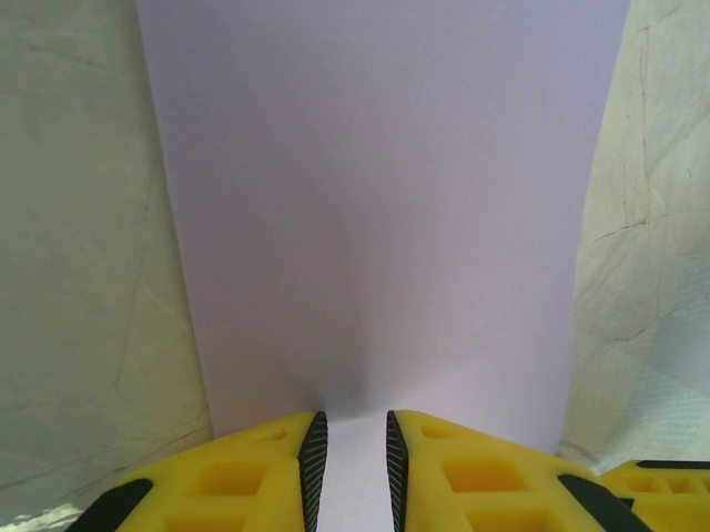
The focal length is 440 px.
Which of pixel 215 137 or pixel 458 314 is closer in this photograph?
pixel 215 137

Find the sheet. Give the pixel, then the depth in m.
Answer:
[377, 223], 0.080 m

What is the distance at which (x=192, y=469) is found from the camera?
0.218ft

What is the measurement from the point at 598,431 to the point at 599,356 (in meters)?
0.050

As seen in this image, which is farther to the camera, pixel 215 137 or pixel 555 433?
pixel 555 433

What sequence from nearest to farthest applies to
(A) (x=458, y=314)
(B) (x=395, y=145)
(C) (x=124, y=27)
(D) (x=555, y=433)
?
1. (C) (x=124, y=27)
2. (B) (x=395, y=145)
3. (A) (x=458, y=314)
4. (D) (x=555, y=433)

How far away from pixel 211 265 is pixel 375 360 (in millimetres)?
43

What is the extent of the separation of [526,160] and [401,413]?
0.060 metres

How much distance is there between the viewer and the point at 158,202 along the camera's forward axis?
0.059m

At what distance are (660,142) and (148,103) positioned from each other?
131 millimetres

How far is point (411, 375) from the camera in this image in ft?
0.335

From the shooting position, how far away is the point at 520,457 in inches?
2.68

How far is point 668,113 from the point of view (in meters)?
0.117

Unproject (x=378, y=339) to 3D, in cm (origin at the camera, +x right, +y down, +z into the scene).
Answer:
(0.6, 1.5, 9.2)

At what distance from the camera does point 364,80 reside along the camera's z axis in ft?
0.223

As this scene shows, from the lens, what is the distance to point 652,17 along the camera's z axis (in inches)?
3.85

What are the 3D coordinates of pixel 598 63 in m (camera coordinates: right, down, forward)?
(0.055, -0.045, 0.094)

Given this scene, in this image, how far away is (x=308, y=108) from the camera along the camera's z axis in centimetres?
6.5
